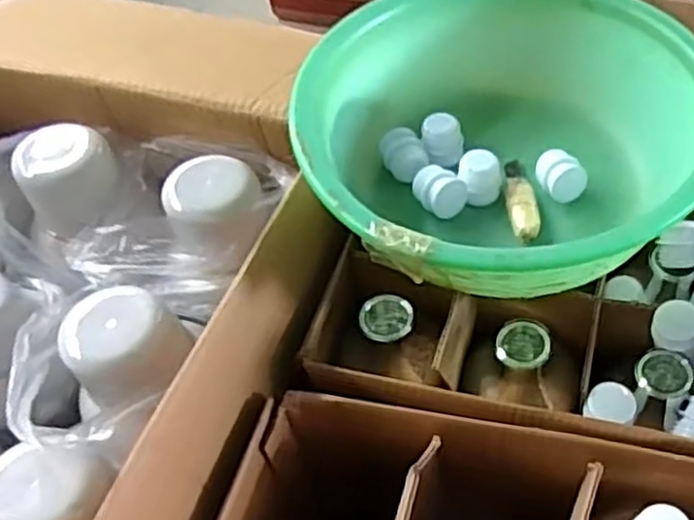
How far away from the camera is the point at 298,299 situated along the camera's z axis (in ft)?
2.084

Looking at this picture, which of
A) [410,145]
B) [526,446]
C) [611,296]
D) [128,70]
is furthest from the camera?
[128,70]

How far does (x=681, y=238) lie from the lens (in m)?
0.611

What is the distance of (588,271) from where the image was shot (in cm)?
55.7

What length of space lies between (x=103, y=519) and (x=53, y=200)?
0.342m

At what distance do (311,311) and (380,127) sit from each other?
0.189 m

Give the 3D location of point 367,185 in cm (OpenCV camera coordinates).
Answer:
(2.5, -6.7, 70.8)

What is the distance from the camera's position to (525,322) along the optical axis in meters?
0.591

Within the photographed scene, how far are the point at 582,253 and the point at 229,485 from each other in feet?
0.996

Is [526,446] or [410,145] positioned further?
[410,145]

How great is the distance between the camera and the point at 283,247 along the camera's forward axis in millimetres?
606

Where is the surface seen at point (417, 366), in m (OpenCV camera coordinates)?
(0.065, 0.094, 0.642)

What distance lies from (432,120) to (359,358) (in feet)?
0.769

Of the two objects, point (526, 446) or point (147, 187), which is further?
point (147, 187)

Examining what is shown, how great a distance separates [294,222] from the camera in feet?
2.005

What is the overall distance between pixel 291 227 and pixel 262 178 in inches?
4.61

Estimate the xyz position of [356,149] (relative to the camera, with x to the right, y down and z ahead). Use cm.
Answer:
(1.6, -9.8, 70.1)

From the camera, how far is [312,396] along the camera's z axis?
0.577m

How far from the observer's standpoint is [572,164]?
0.658 meters

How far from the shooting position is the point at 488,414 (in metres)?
0.562

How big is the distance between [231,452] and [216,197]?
0.219 m

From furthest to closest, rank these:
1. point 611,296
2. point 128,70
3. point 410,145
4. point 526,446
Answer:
point 128,70, point 410,145, point 611,296, point 526,446
